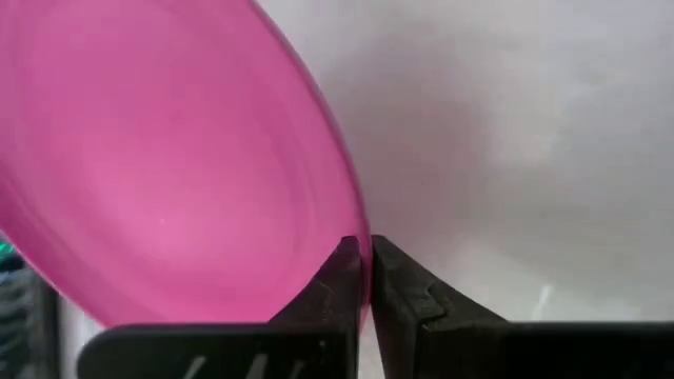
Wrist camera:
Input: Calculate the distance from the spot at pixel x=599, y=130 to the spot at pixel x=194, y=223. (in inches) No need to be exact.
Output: Approximately 6 inches.
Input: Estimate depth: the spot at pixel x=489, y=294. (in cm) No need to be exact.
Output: Close to 13 centimetres.
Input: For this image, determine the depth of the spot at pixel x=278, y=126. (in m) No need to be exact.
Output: Looks like 0.12 metres.
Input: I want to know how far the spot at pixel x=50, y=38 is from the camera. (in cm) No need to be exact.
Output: Close to 13 centimetres.
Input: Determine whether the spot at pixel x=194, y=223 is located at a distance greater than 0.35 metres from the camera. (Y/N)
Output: N
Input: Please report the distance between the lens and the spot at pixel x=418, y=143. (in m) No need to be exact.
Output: Looks like 0.13 metres.
